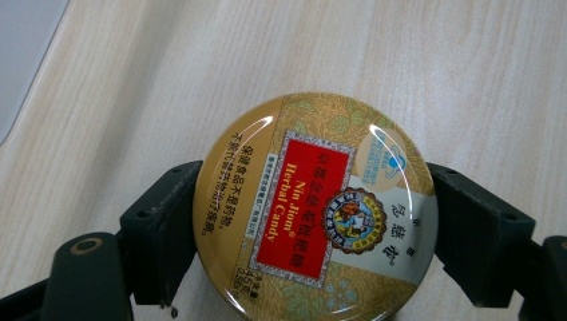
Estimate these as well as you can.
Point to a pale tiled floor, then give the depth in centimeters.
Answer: Can't see any pale tiled floor
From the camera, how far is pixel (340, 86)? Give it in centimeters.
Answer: Approx. 11.4 centimetres
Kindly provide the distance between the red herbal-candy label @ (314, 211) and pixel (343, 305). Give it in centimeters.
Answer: Approx. 2.3 centimetres
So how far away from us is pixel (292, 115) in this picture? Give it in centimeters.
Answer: Approx. 7.6 centimetres
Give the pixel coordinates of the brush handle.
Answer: Not in frame
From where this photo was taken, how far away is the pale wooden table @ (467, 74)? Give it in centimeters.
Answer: Approx. 11.5 centimetres
